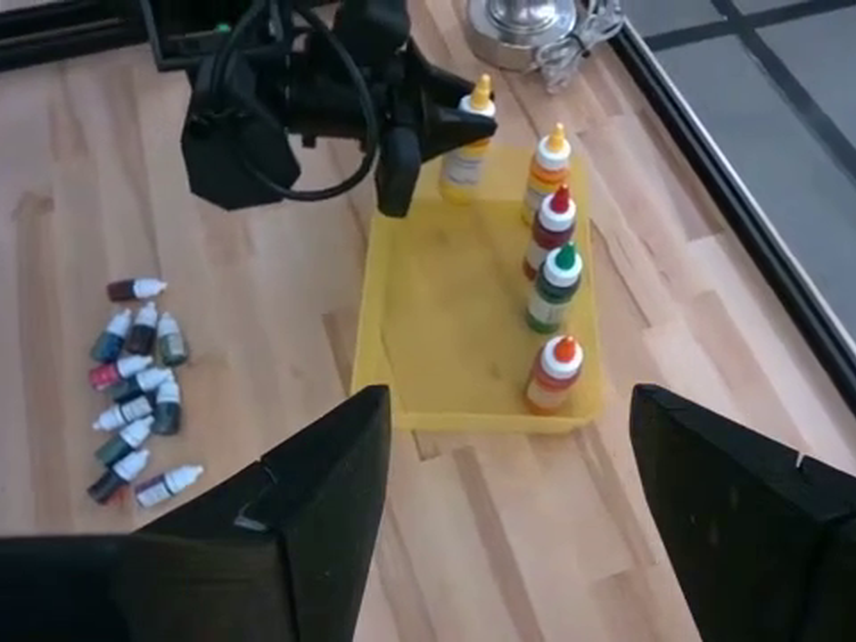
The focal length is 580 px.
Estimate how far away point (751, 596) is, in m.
0.07
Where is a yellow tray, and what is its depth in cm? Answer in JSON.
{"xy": [448, 345], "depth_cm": 50.9}
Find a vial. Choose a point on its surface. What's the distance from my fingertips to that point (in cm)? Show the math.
Where the fingertips would meet: pixel (523, 414), depth ≈ 10.9 cm
Vial: pixel (111, 339), depth ≈ 48.5 cm
Ahead = object depth - fingertip depth = 48.5 - 10.9 = 37.6 cm
Right of the fingertips ≈ -31.1 cm
Down from the fingertips ≈ 0.2 cm
Straight-line distance = √(ahead² + right² + down²) = √(37.6² + (-31.1)² + 0.2²) = 48.8 cm
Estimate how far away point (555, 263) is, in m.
0.44
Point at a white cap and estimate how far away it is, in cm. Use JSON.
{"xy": [132, 464], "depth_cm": 44.4}
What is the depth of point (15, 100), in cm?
62.0
